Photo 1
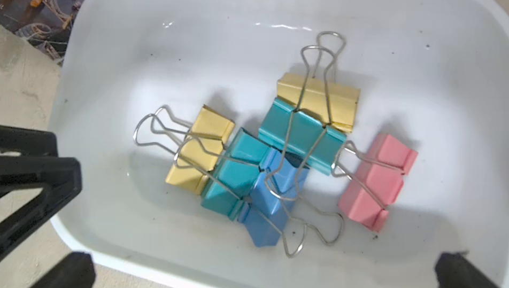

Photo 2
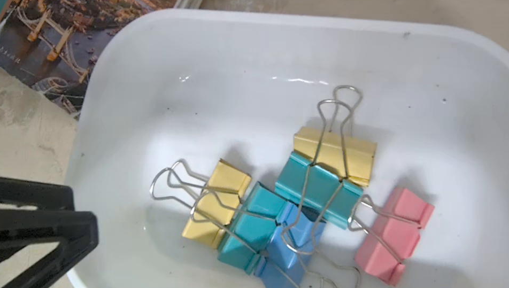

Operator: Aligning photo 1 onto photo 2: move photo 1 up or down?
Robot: Down.
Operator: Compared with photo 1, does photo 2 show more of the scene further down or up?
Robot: Up.
